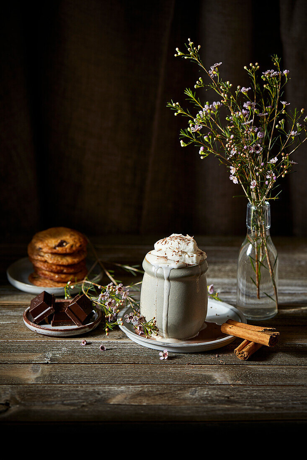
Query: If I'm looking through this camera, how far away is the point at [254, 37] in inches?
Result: Maybe 52.1 in.
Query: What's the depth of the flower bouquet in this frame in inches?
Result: 33.7 in, roughly.
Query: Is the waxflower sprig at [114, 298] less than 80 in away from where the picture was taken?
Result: yes
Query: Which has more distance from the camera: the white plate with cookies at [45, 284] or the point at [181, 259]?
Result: The white plate with cookies at [45, 284].
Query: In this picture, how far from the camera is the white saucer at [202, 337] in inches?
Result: 33.4 in or so.
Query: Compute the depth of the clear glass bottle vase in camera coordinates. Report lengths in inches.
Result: Approximately 35.5 in.
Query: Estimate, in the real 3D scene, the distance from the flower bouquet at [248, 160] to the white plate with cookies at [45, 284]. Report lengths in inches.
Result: Somewhere around 15.3 in.
